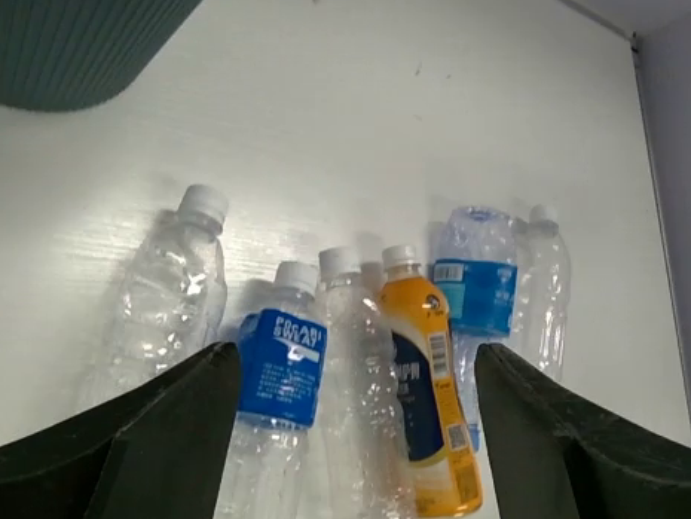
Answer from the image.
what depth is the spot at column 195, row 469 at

11.5 cm

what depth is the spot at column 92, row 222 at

38.5 cm

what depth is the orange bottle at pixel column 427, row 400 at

44.2 cm

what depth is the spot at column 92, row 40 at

30.3 cm

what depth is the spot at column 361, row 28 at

56.4 cm

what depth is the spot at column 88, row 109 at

40.1 cm

